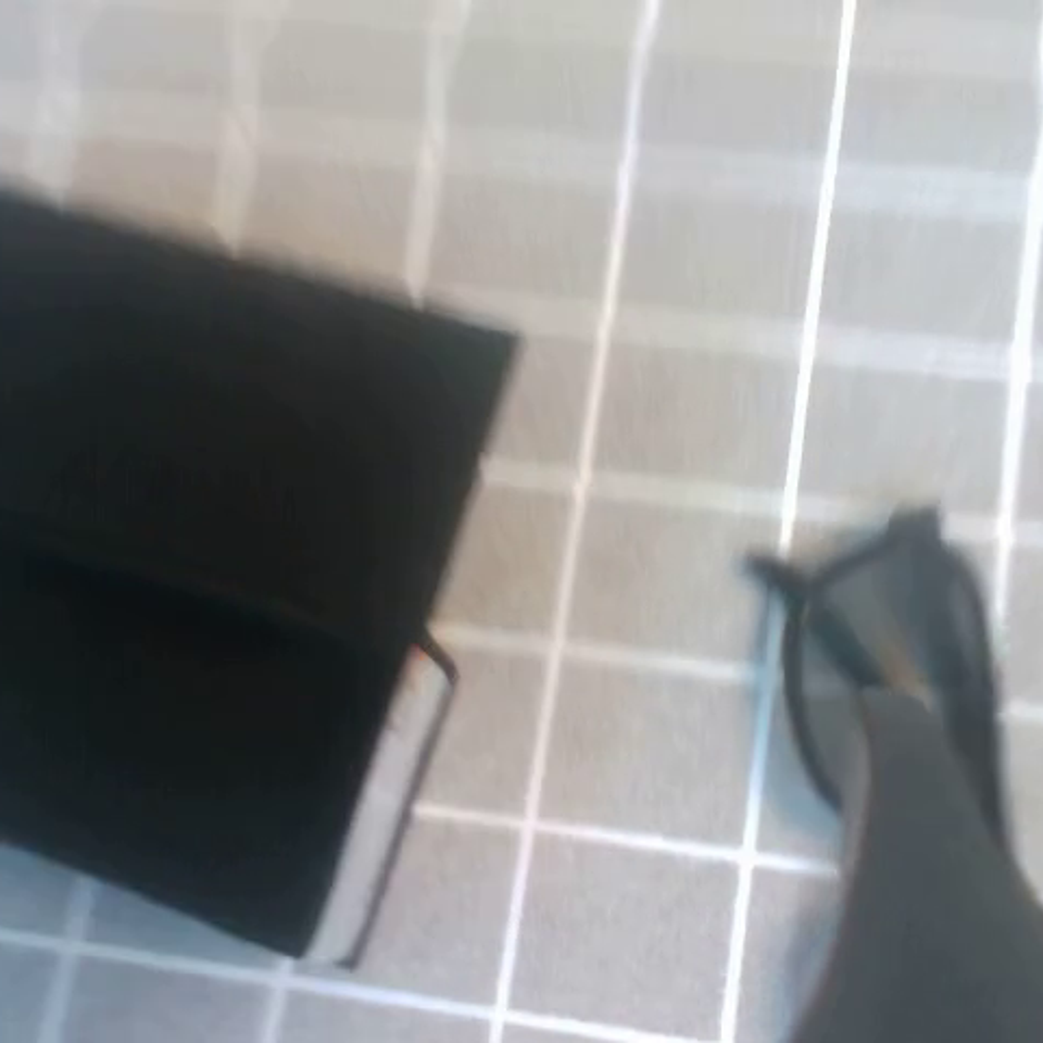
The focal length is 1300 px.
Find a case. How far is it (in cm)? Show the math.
Position in the image: (174, 546)
Edge pixels: (70, 866), (241, 259)
Span in pixels = √((241 − 70)² + (866 − 259)²) = 631 px
Actual span ≈ 13.9 cm
Depth = focal length × actual span ÷ span in pixels = 1300 × 13.9 ÷ 631 = 28.6 cm
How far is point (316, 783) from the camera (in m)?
0.269
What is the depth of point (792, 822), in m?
0.297
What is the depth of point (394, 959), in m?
0.294
